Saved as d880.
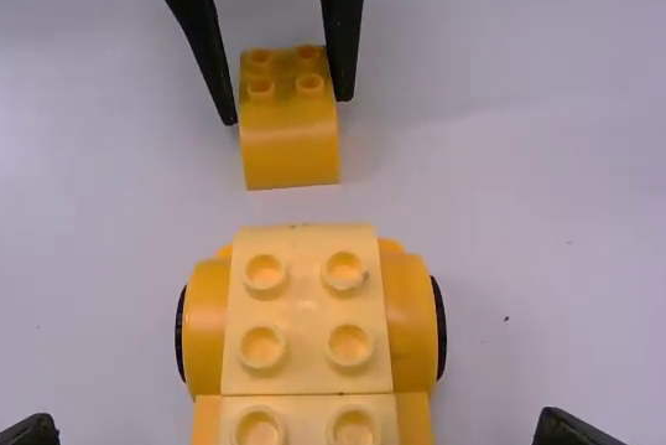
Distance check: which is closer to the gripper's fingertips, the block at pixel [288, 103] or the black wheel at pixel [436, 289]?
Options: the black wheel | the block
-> the black wheel
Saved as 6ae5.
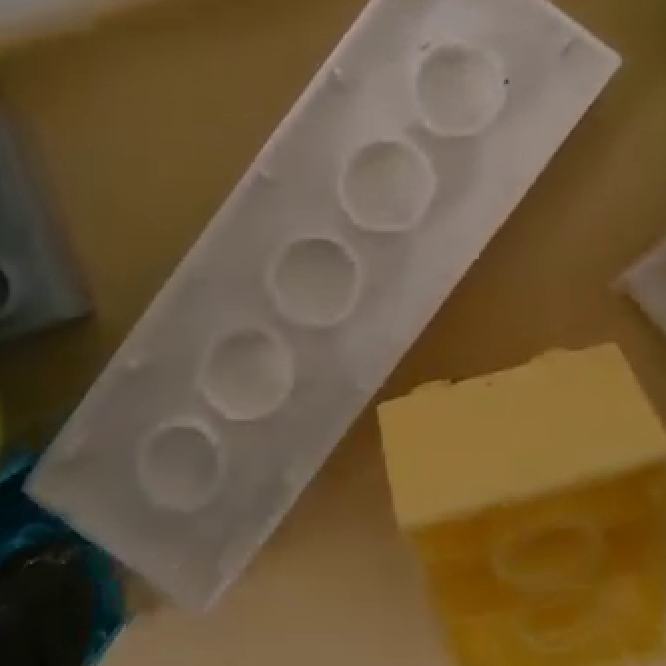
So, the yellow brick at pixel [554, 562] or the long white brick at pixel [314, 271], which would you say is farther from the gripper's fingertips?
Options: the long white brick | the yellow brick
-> the long white brick
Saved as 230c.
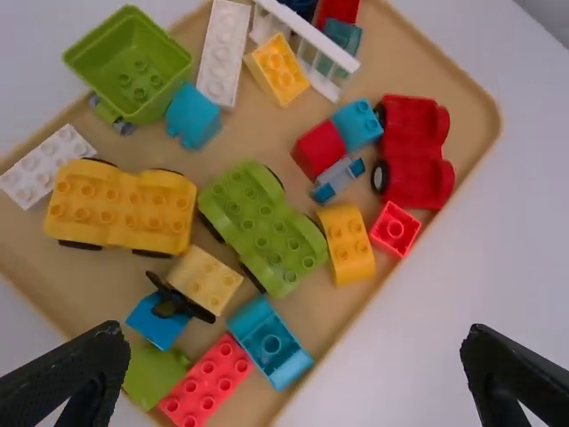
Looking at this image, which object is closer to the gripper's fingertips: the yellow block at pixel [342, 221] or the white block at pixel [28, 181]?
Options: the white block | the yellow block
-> the yellow block
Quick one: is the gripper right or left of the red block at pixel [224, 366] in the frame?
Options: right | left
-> right
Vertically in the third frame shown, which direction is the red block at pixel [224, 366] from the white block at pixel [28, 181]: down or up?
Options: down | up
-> down
